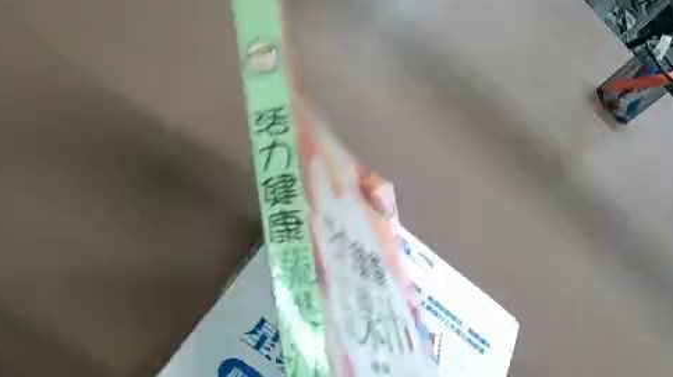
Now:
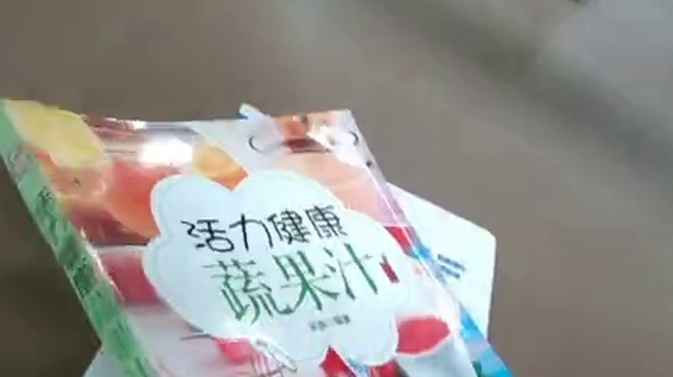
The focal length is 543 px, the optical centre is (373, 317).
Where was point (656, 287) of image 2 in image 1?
out of view
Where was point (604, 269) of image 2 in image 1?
[601, 373]
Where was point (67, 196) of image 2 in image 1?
moved
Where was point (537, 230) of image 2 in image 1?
[548, 325]
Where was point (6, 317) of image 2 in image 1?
[97, 302]
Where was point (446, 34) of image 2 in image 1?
[498, 136]
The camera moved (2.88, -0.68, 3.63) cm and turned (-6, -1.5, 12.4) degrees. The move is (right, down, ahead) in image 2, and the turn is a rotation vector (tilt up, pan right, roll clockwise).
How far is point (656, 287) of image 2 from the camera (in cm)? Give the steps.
Same point in image 1: out of view, so can't triangulate
Depth by eye ≈ 49.4 cm
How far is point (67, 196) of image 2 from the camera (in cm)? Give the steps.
Same point in image 1: it moved, so can't triangulate
Depth by eye ≈ 18.4 cm
